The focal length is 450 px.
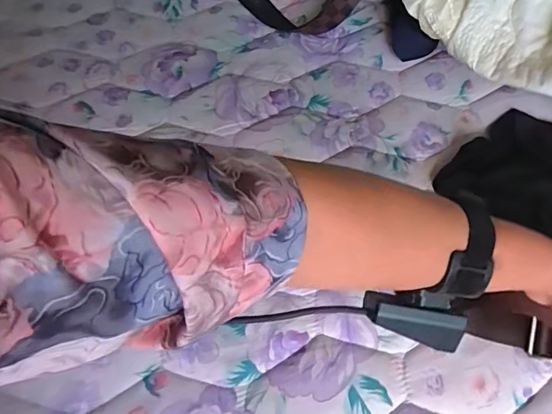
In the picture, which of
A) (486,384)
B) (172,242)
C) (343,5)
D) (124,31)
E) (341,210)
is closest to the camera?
(172,242)

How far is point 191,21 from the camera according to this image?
24.95 inches

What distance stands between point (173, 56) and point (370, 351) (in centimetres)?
43.7

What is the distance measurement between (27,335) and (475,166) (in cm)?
42.6

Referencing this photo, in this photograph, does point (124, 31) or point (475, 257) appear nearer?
point (475, 257)

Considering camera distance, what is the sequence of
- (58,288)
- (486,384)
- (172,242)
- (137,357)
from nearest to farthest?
(58,288) < (172,242) < (486,384) < (137,357)

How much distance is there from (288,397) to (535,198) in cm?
31.7

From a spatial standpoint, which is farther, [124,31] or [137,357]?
[124,31]

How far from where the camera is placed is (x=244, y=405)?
45.2cm

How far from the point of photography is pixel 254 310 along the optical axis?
479 millimetres

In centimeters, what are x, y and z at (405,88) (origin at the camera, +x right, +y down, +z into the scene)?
(16.9, -15.4, 56.1)

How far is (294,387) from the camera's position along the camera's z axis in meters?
0.448

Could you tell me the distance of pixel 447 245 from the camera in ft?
0.910

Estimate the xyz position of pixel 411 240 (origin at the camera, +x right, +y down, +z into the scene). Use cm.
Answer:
(8.4, 2.1, 27.5)

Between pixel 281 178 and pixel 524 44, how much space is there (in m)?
0.371

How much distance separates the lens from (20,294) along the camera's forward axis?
0.171 metres

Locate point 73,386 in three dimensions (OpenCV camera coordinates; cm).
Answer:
(-17.8, 15.9, 47.6)

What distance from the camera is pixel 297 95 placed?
1.887 ft

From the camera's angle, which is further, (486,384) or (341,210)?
(486,384)

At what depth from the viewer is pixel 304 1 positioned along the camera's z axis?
0.637 metres

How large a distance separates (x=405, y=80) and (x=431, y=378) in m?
0.354

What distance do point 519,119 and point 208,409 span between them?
1.524ft

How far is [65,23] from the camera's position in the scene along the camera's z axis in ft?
2.111
